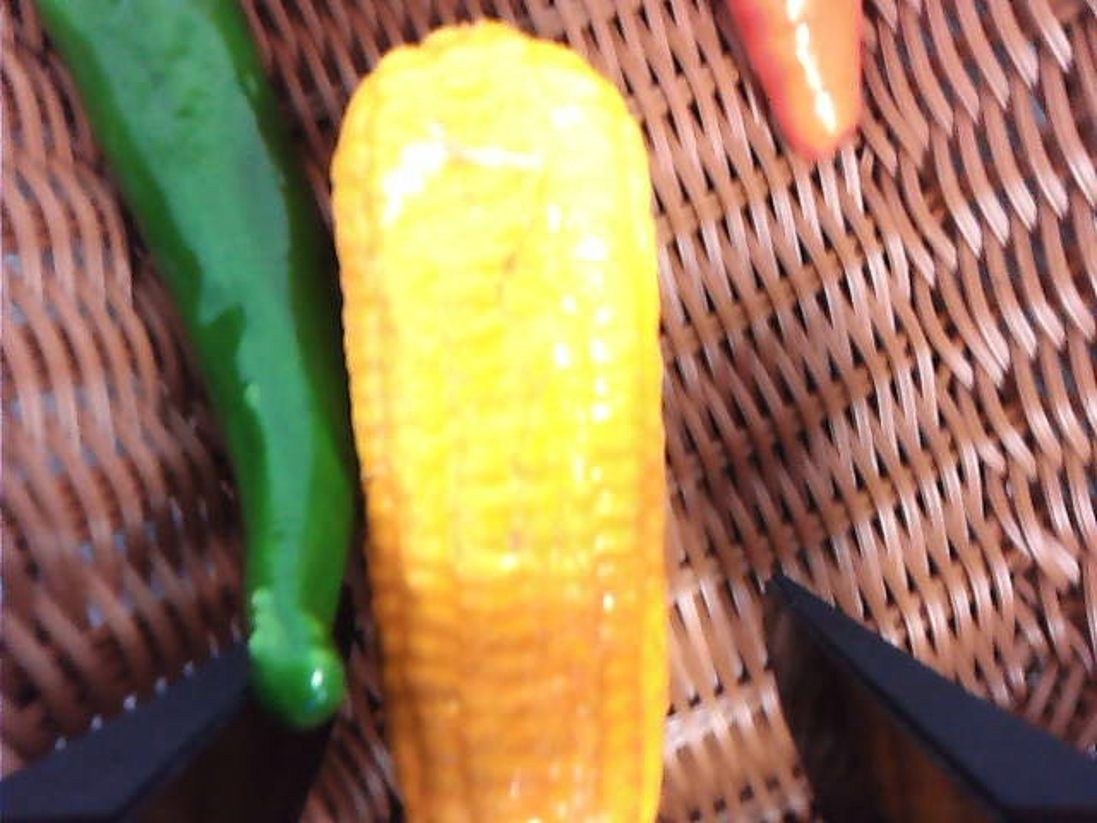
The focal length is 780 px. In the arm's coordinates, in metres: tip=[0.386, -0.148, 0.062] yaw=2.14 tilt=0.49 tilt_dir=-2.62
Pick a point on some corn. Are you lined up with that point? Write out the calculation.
Corn: at (504, 429)
Spot straight below the gripper: (567, 599)
Gap right in the picture ≈ -0.009 m
Gap up in the picture ≈ 0.025 m
Picture right, in the arm's axes = (cos(yaw), sin(yaw)) = (cos(2.14), sin(2.14)) = (-0.539, 0.842)
Picture up, in the arm's axes = (-sin(yaw), cos(yaw)) = (-0.842, -0.539)
Move = gap right × picture right + gap up × picture up = -0.009 × (-0.539, 0.842) + 0.025 × (-0.842, -0.539) = (-0.016, -0.021) m
Goal = tip + move = (0.386, -0.148) + (-0.016, -0.021) = (0.370, -0.169) m
Distance to move = √((-0.016)² + (-0.021)²) = 0.026 m
Lined up (within 0.02 m)? 0.026 ≥ 0.02, so no
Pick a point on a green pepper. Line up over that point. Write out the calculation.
Green pepper: at (221, 328)
Spot straight below the gripper: (567, 599)
Gap right in the picture ≈ -0.051 m
Gap up in the picture ≈ 0.041 m
Picture right, in the arm's axes = (cos(yaw), sin(yaw)) = (cos(2.14), sin(2.14)) = (-0.539, 0.842)
Picture up, in the arm's axes = (-sin(yaw), cos(yaw)) = (-0.842, -0.539)
Move = gap right × picture right + gap up × picture up = -0.051 × (-0.539, 0.842) + 0.041 × (-0.842, -0.539) = (-0.007, -0.065) m
Goal = tip + move = (0.386, -0.148) + (-0.007, -0.065) = (0.379, -0.213) m
Distance to move = √((-0.007)² + (-0.065)²) = 0.065 m
Lined up already (within 0.02 m)? 0.065 ≥ 0.02, so no
